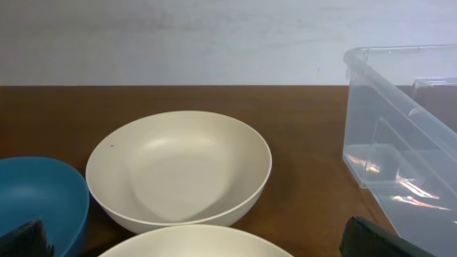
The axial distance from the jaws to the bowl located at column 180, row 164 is 0.266 metres.
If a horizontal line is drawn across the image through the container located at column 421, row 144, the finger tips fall below it.
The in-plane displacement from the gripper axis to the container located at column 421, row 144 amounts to 0.173 metres right and 0.044 metres down.
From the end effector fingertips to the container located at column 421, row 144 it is 0.224 metres.
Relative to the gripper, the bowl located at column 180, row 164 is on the left.
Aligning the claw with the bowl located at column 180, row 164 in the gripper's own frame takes 0.024 metres left and 0.148 metres down.
